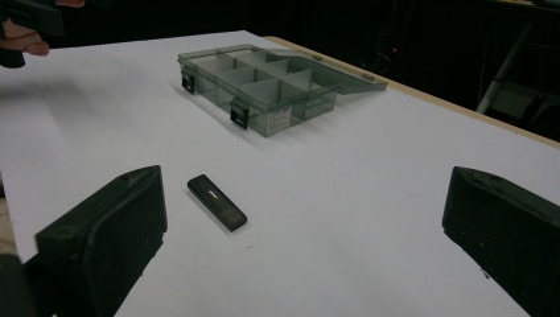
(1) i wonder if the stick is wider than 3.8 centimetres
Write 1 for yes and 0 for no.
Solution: 0
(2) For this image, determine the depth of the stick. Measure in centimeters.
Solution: 22.7 centimetres
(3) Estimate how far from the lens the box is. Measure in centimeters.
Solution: 34.3 centimetres
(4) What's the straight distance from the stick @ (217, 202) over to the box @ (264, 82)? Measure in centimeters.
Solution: 17.4 centimetres
